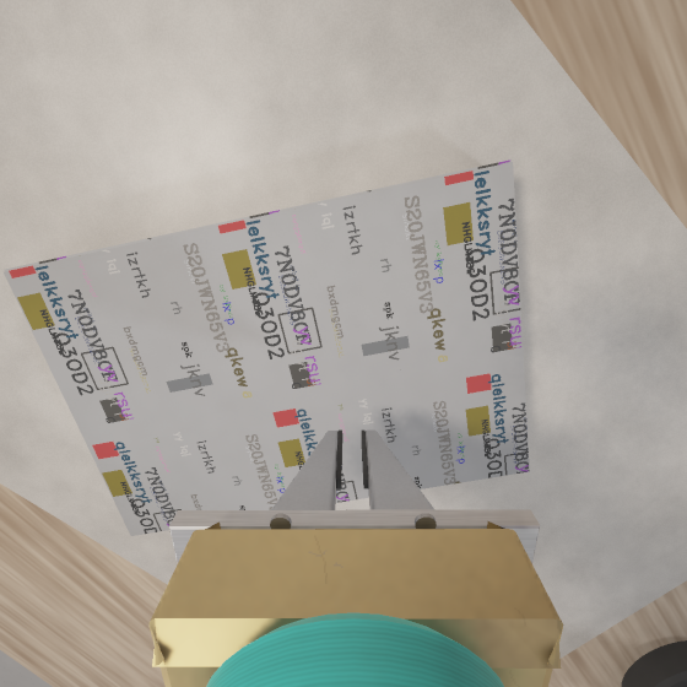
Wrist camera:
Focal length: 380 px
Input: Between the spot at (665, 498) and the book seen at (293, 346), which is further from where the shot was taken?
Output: The spot at (665, 498) lies farther out.
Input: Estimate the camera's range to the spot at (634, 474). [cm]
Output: It's 24.1cm away.
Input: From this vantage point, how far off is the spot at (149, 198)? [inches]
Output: Its depth is about 7.5in.
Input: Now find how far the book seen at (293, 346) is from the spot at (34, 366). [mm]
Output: Estimated: 158mm.
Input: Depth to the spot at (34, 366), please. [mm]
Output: Close to 219mm.
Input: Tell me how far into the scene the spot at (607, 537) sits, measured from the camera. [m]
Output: 0.257m or so.
